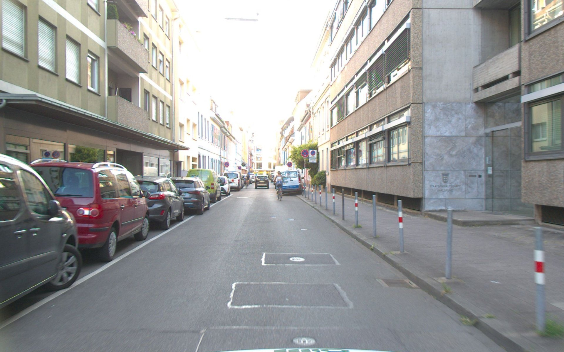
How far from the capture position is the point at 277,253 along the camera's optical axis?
961cm

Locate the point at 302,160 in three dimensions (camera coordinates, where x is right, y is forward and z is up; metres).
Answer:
(1.53, 45.35, 1.17)

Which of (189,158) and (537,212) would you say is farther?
(189,158)

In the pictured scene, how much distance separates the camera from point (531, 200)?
12.5 m

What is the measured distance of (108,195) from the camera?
28.4ft

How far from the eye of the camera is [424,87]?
630 inches

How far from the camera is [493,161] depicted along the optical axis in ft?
51.2

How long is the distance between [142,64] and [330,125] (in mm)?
17820

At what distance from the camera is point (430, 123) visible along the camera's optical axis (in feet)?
52.0

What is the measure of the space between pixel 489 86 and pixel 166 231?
11074mm

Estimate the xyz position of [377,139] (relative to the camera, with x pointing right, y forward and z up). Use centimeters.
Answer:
(404, 2119, 144)

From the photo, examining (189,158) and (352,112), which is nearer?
(352,112)

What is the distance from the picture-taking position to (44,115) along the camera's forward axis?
43.8ft

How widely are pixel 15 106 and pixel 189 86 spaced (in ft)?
94.3

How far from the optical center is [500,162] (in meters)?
15.9

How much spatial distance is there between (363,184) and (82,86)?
14101 mm

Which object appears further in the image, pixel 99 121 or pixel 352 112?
pixel 352 112

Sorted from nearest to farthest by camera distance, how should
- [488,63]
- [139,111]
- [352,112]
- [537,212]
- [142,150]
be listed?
[537,212] → [488,63] → [139,111] → [142,150] → [352,112]

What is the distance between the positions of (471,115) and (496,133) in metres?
1.01

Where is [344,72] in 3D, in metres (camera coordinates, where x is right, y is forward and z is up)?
(3.72, 30.40, 6.19)

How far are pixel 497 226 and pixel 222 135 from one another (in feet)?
201

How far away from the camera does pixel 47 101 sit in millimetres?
14210

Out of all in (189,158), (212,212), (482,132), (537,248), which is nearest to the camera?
(537,248)
